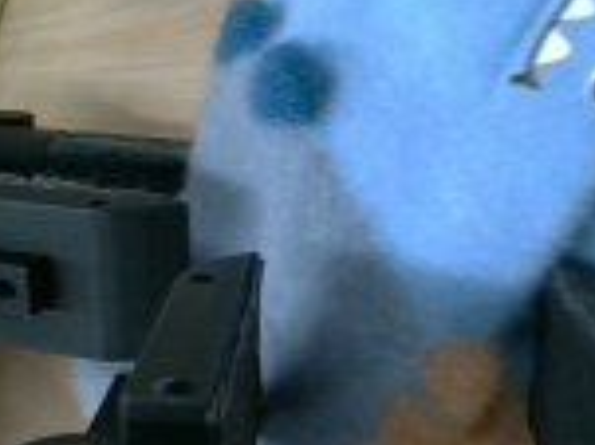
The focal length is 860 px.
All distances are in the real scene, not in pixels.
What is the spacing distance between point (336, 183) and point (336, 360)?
0.083 feet

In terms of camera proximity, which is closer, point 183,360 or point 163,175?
point 183,360

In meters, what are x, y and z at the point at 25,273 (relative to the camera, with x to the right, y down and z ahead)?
(-0.038, 0.007, 0.120)

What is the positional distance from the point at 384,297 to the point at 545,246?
0.02 metres

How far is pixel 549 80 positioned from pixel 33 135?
10.8 cm

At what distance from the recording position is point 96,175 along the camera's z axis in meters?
0.16

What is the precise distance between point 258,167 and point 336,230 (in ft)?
0.06

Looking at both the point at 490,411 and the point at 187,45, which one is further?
the point at 187,45

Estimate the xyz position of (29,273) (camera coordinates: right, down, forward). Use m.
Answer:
(-0.037, 0.007, 0.120)

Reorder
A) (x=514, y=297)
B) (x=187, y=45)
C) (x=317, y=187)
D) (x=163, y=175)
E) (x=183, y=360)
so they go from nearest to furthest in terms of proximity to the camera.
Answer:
(x=183, y=360) → (x=514, y=297) → (x=317, y=187) → (x=163, y=175) → (x=187, y=45)

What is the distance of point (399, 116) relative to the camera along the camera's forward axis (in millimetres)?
118

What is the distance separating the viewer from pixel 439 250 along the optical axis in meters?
0.11

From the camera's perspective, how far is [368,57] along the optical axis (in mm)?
124

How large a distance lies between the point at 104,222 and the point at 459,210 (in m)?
0.05

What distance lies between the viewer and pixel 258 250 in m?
0.13

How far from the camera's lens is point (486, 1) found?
0.11m

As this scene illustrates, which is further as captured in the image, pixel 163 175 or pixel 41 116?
pixel 41 116

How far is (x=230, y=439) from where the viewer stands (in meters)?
0.07

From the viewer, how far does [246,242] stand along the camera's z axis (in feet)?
0.43

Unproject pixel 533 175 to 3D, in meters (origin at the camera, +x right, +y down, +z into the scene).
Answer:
(0.028, -0.006, 0.101)

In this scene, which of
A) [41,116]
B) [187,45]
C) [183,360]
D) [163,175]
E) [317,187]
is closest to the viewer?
[183,360]

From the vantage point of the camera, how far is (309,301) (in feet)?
0.40
